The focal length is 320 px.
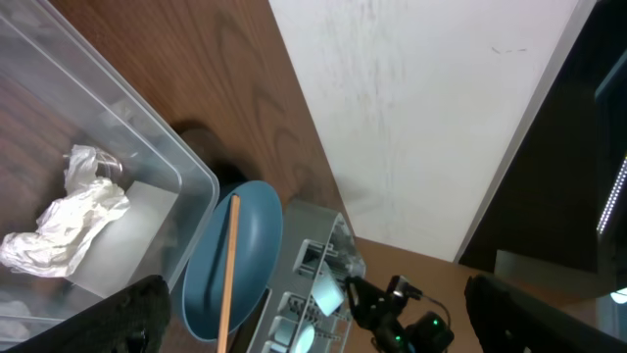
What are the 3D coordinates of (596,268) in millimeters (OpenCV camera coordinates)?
(804, 260, 904)

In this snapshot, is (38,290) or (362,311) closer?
(38,290)

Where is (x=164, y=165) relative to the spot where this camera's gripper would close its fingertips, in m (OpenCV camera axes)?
(-0.118, -0.043, 0.154)

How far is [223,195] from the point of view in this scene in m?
0.346

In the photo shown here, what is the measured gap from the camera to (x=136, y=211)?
26.1cm

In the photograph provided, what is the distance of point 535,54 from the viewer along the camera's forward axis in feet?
1.242

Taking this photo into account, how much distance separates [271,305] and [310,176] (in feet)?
0.906

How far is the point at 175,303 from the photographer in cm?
32.1

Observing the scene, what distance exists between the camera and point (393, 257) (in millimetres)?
1161

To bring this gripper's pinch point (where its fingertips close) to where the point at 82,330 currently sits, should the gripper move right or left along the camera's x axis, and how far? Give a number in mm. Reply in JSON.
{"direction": "left", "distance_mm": 45}

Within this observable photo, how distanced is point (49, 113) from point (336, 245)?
55.3cm

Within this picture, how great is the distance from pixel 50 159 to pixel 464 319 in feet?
3.741

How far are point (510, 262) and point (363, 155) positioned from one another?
735 millimetres

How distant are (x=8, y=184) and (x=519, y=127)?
597 millimetres

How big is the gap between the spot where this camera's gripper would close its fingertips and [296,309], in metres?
0.470

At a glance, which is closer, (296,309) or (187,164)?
(187,164)

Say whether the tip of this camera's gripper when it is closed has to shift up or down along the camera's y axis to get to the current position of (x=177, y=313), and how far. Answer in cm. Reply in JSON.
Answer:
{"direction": "down", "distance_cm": 10.5}

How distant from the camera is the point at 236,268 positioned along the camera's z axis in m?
0.470

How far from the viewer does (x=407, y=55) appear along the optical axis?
0.439 m

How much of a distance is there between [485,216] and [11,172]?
0.848 metres

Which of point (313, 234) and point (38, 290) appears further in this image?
point (313, 234)

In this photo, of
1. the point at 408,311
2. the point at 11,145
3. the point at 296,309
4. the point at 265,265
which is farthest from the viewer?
the point at 408,311

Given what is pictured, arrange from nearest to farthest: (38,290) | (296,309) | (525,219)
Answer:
(38,290)
(296,309)
(525,219)

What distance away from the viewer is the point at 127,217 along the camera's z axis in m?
0.259

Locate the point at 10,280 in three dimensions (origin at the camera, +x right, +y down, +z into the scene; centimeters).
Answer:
(-21.2, 7.2, 21.9)

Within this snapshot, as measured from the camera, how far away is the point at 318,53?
48.6 centimetres

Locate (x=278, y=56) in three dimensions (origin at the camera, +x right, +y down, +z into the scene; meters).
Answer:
(-0.057, -0.185, 0.485)
